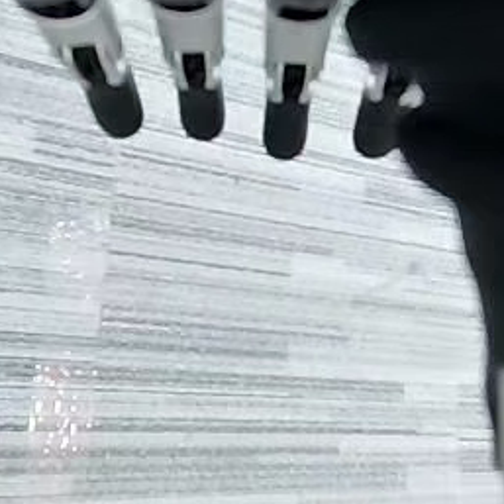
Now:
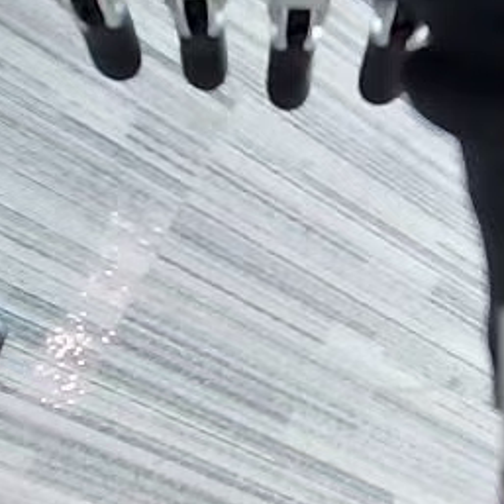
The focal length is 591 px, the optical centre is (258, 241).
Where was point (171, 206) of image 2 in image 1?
[104, 202]
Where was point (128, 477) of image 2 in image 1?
[165, 462]
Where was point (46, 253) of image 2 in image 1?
[4, 289]
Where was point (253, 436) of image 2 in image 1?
[263, 380]
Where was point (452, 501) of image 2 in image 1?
[451, 368]
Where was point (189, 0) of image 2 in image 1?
moved
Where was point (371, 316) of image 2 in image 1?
[323, 236]
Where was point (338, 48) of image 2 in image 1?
hidden
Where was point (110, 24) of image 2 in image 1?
moved
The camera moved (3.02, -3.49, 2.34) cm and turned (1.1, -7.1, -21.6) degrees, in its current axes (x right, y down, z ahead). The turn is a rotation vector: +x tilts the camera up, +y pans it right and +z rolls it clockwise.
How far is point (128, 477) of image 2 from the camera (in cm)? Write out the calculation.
In image 1: (165, 462)
Lens distortion: small
Corrected for the turn = (165, 462) rotated by (-1.1, 7.1, 21.6) degrees = (161, 435)
Parallax in y = 435 − 477 = -42 px
Pixels from centre = 435 − 241 = 194 px
Depth = (focal length × move down − pixels from centre × move ahead) ÷ parallax = (591 × (-3.49) − 194 × 2.34) ÷ (-42) = (-2062.59 − 453.96) ÷ (-42) = -2516.55 ÷ (-42) = 59.9 cm
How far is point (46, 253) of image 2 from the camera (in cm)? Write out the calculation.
In image 1: (4, 289)
Lens distortion: small
Corrected for the turn = (4, 289) rotated by (-1.1, 7.1, 21.6) degrees = (83, 218)
Parallax in x = 83 − 46 = 37 px
Pixels from centre = 83 − 258 = -175 px
Depth = (focal length × move right − pixels from centre × move ahead) ÷ parallax = (591 × 3.02 − (-175) × 2.34) ÷ 37 = (1784.82 − (-409.5)) ÷ 37 = 2194.32 ÷ 37 = 59.3 cm
